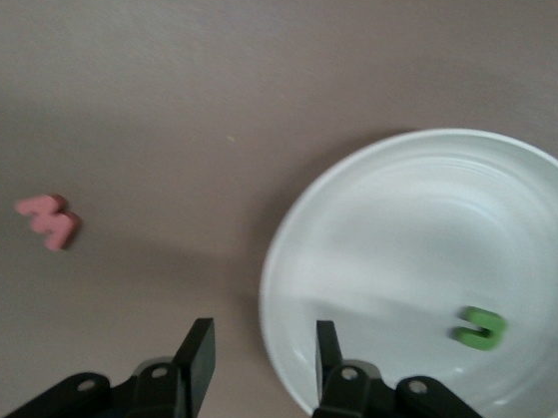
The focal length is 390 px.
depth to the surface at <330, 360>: 0.13 m
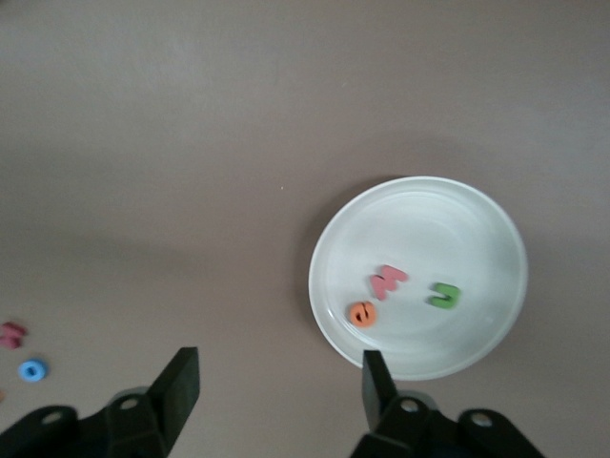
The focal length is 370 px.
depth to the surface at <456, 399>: 0.39 m
